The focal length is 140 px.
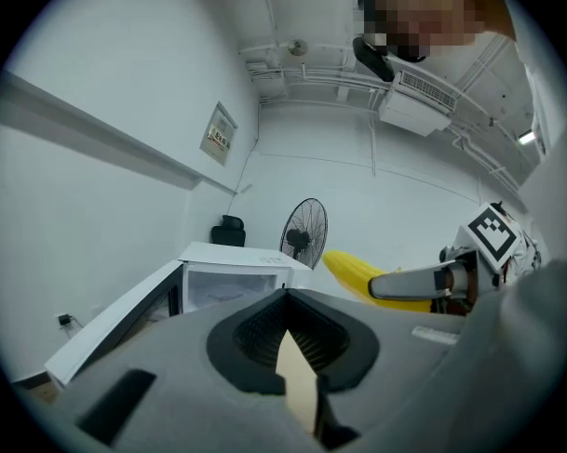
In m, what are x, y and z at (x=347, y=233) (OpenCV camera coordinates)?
(0.805, 0.085, 1.677)

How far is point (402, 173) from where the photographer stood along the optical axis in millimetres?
1575

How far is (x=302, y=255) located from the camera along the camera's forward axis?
4.395 ft

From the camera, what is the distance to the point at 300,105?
70.66 inches

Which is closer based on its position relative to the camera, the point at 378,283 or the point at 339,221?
the point at 378,283

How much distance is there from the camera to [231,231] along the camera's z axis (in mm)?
1613

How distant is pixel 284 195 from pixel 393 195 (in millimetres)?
1489

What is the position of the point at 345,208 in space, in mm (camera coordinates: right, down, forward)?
(791, -222, 1690)

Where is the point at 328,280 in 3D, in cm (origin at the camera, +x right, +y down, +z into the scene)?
(55.1, 67.0, 164.2)

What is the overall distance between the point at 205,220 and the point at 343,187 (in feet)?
5.558

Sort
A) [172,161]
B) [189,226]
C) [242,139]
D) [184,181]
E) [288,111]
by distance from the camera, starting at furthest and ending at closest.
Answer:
[288,111], [242,139], [189,226], [184,181], [172,161]

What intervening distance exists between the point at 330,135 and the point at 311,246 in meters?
1.605

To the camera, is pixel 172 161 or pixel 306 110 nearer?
pixel 172 161

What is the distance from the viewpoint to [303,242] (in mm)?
1297

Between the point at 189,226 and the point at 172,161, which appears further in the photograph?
the point at 189,226

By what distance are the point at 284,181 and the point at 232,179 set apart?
0.676 m

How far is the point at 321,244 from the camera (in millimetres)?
1279

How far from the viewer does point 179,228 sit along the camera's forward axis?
1.145 meters

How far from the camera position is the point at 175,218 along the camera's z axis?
1.081 m

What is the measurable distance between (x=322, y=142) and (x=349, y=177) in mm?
623

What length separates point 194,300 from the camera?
1.492 ft

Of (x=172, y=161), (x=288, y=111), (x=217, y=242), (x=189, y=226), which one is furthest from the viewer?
(x=288, y=111)

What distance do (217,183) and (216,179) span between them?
63 millimetres
